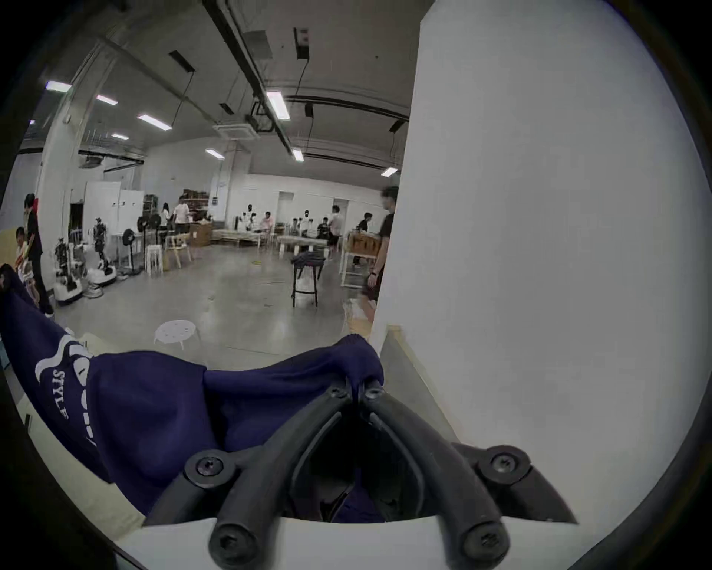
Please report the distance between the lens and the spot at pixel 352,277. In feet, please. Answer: 15.8
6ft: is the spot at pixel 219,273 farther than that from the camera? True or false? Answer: True
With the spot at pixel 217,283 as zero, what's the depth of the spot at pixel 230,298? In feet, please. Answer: -1.5
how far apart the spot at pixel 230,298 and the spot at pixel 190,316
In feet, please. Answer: 2.4
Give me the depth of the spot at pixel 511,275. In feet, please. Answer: 1.0
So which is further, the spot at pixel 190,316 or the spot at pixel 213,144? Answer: spot at pixel 213,144
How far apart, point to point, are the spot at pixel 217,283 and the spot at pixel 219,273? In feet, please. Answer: 1.9
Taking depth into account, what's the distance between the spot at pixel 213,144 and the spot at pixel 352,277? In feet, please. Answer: 22.9
